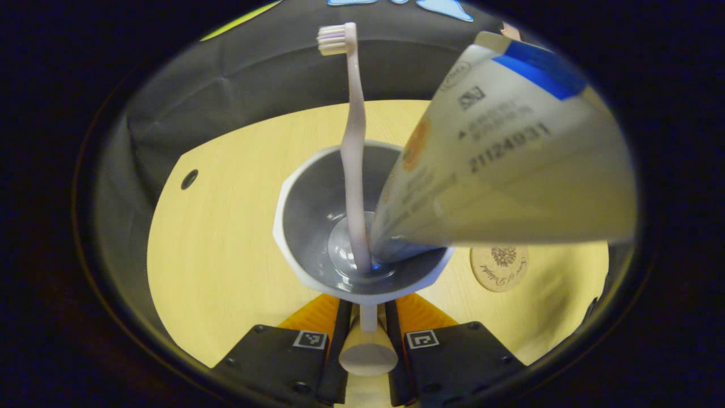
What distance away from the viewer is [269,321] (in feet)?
0.44

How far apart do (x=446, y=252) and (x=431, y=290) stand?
11.6 cm

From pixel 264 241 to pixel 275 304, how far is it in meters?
0.08

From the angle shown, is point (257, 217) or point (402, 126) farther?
point (402, 126)

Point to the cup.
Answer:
(311, 215)

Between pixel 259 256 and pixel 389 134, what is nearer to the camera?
pixel 259 256

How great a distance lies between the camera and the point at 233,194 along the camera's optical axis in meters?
0.22

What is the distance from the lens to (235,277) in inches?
6.25

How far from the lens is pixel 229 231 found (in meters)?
0.19

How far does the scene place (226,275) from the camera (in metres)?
0.16

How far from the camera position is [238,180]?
0.770 ft

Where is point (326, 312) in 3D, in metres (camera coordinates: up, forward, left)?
(-0.070, 0.090, 0.021)

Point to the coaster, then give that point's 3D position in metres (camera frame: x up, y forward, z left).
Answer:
(498, 267), at (-0.076, 0.150, -0.154)

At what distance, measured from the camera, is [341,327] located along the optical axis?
0.07 metres

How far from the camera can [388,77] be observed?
13.73 inches

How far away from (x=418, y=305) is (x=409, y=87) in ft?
1.79

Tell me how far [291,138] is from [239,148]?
12.1 centimetres

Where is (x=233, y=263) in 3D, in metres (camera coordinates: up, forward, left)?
(-0.075, 0.167, 0.154)

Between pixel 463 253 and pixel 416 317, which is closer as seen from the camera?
pixel 416 317
